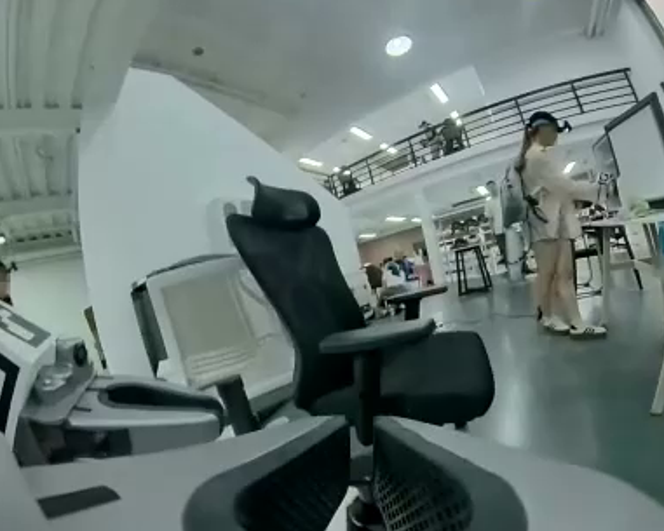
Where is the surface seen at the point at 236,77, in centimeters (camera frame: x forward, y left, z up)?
(536.7, 225.3, 432.4)

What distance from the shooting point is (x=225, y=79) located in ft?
17.589

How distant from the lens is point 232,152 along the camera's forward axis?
3349 mm

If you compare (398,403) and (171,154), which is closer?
(398,403)

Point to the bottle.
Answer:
(365, 523)

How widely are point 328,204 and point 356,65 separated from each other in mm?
3457

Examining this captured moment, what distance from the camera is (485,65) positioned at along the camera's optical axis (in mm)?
4511

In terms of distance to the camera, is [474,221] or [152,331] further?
[474,221]

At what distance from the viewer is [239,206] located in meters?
3.036

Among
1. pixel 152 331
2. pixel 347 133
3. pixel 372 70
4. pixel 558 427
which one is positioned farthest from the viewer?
pixel 347 133

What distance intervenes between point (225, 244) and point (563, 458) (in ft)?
10.218

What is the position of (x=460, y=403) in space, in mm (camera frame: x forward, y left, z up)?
(466, -267, -287)

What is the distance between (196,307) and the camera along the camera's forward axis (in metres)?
0.829

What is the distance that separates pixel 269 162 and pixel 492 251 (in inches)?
179.11

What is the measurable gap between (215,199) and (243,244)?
2.507 meters

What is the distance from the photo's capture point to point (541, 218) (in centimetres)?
138.6

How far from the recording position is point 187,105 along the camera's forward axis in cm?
291.1

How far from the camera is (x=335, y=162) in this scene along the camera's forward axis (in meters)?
8.322
